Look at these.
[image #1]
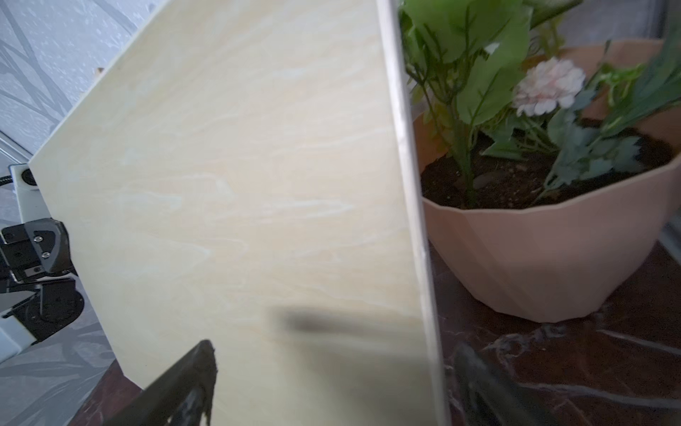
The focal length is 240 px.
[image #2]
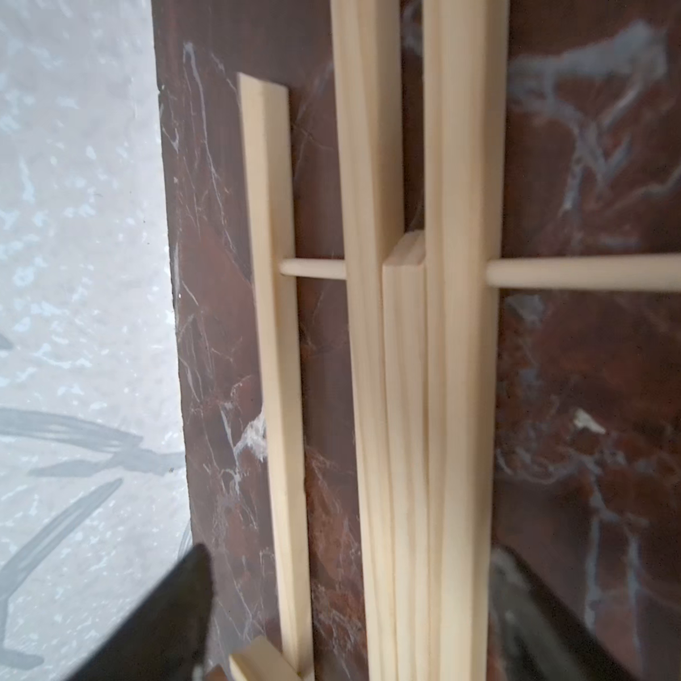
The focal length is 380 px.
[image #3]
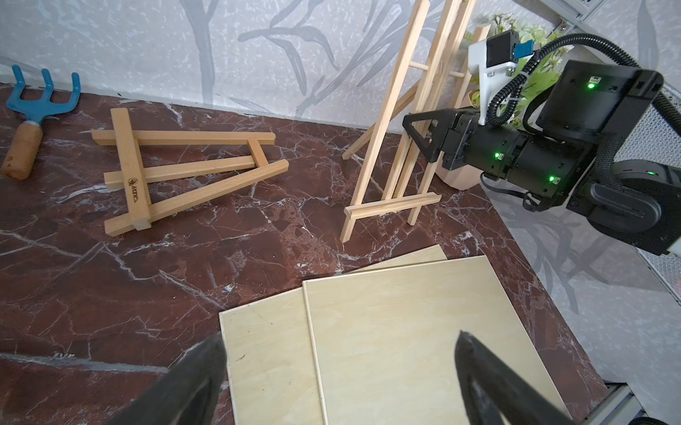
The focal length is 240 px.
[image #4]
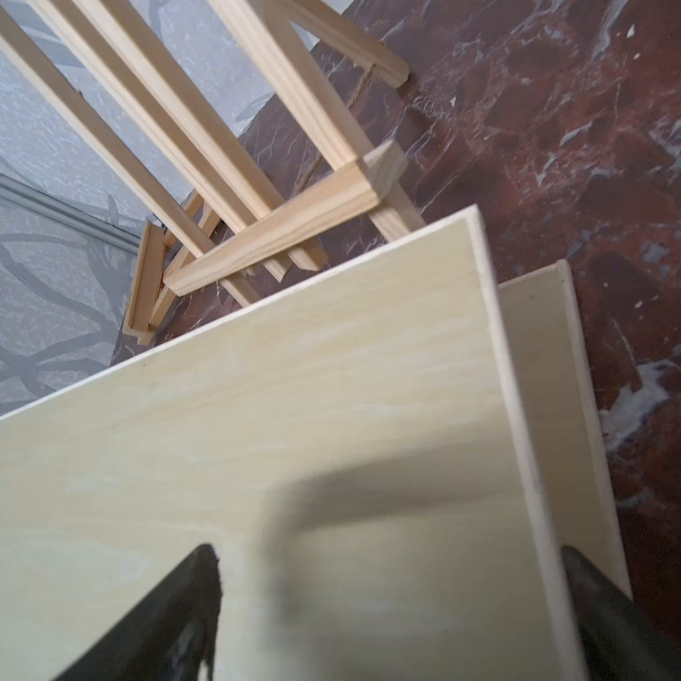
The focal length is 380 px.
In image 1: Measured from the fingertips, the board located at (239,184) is 7.8 centimeters away.
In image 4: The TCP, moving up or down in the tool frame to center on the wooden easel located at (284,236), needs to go 5.3 centimeters up.
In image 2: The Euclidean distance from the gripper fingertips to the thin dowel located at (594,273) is 8.4 centimeters.
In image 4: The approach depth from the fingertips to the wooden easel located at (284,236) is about 10.4 centimeters.
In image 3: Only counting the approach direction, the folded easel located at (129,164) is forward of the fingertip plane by 25.8 centimeters.
